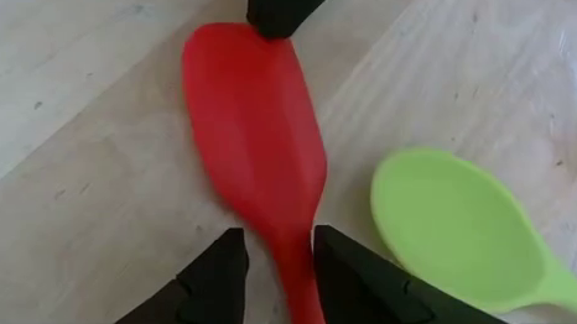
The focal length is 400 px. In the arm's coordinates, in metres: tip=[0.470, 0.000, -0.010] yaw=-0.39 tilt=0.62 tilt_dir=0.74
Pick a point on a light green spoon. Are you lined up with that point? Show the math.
Light green spoon: pixel (455, 228)
Spot straight below the gripper: (274, 239)
Gap right in the image ≈ 0.039 m
Gap up in the image ≈ 0.002 m
Image right, in the arm's axes = (cos(yaw), sin(yaw)) = (cos(-0.39), sin(-0.39)) = (0.925, -0.380)
Image up, in the arm's axes = (-sin(yaw), cos(yaw)) = (0.380, 0.925)
Move = gap right × image right + gap up × image up = 0.039 × (0.925, -0.380) + 0.002 × (0.380, 0.925) = (0.037, -0.013) m
Goal = tip + move = (0.470, 0.000) + (0.037, -0.013) = (0.507, -0.013) m
Distance to move = √(0.037² + (-0.013)²) = 0.039 m
Lined up (within 0.02 m)? 0.039 ≥ 0.02, so no
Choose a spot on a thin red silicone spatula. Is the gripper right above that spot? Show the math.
Thin red silicone spatula: pixel (256, 136)
Spot straight below the gripper: (274, 239)
Gap right in the image ≈ -0.012 m
Gap up in the image ≈ 0.023 m
Image right, in the arm's axes = (cos(yaw), sin(yaw)) = (cos(-0.39), sin(-0.39)) = (0.925, -0.380)
Image up, in the arm's axes = (-sin(yaw), cos(yaw)) = (0.380, 0.925)
Move = gap right × image right + gap up × image up = -0.012 × (0.925, -0.380) + 0.023 × (0.380, 0.925) = (-0.002, 0.026) m
Goal = tip + move = (0.470, 0.000) + (-0.002, 0.026) = (0.468, 0.026) m
Distance to move = √((-0.002)² + 0.026²) = 0.026 m
Lined up (within 0.02 m)? 0.026 ≥ 0.02, so no
